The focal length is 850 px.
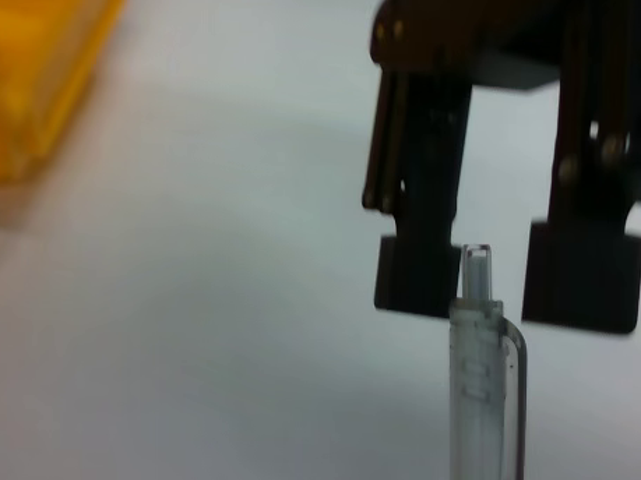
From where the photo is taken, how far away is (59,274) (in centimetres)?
31.2

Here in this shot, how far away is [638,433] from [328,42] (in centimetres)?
23.2

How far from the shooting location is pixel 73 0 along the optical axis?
320 millimetres

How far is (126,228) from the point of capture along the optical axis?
33.2cm

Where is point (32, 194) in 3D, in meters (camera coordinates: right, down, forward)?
(-0.115, -0.018, 0.335)

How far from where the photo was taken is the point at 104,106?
0.374 meters

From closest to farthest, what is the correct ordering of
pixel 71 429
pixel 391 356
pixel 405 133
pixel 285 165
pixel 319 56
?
1. pixel 405 133
2. pixel 71 429
3. pixel 391 356
4. pixel 285 165
5. pixel 319 56

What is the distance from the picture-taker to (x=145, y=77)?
15.42 inches

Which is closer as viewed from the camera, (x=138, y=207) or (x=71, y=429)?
(x=71, y=429)

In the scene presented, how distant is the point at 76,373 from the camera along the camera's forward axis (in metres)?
0.288

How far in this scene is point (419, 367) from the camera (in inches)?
12.33

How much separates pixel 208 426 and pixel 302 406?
0.033m

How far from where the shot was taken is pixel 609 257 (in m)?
0.154

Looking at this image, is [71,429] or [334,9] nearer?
[71,429]

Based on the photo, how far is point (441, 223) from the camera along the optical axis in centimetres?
20.0

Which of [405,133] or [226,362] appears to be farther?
[226,362]

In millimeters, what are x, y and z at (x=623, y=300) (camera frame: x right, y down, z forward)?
(53, 11, 154)

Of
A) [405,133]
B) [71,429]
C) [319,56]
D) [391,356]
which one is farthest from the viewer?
[319,56]

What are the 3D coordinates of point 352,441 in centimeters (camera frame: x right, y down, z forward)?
(1.1, 6.8, 28.9)

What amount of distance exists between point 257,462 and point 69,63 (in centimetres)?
17.1

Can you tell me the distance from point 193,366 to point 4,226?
0.095 metres

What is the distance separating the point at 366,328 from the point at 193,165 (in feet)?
0.343

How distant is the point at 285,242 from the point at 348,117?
8.4cm
